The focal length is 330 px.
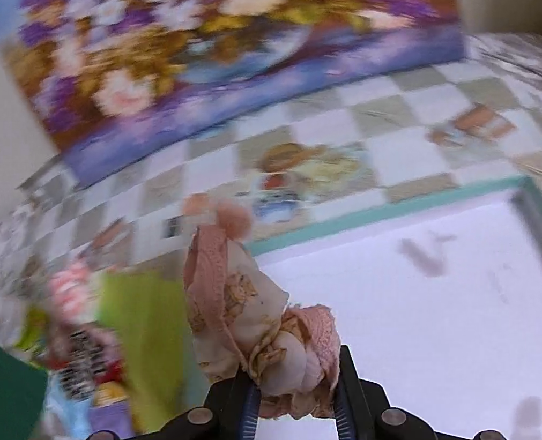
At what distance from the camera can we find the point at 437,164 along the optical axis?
0.275 metres

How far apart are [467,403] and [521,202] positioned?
17.3 cm

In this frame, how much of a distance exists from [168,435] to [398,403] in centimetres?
17.3

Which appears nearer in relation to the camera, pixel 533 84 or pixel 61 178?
pixel 533 84

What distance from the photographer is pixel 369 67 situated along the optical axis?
1.210ft

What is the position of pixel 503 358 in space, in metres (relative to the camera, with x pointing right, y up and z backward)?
(0.159, -0.090, -0.169)

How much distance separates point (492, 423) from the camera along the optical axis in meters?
0.148

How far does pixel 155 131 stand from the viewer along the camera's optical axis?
0.422m

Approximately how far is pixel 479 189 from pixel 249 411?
23.3 centimetres

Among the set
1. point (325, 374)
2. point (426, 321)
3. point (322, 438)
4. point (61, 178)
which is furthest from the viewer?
point (61, 178)

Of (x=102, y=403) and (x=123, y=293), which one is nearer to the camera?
(x=102, y=403)

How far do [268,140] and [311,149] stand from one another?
5.6 centimetres

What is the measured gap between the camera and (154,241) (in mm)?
344

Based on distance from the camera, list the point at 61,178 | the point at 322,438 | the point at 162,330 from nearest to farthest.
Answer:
1. the point at 322,438
2. the point at 162,330
3. the point at 61,178

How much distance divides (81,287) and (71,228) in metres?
0.208

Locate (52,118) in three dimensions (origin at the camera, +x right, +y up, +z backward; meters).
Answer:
(-0.322, 0.161, -0.395)

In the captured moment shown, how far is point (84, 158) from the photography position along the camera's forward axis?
440mm

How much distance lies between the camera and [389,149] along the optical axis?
0.301m

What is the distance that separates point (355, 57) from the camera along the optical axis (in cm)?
36.2

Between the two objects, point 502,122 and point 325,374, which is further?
point 502,122

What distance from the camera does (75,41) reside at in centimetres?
33.2

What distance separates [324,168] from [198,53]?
0.704 feet

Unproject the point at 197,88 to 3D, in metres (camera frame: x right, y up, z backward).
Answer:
(-0.094, 0.168, -0.389)
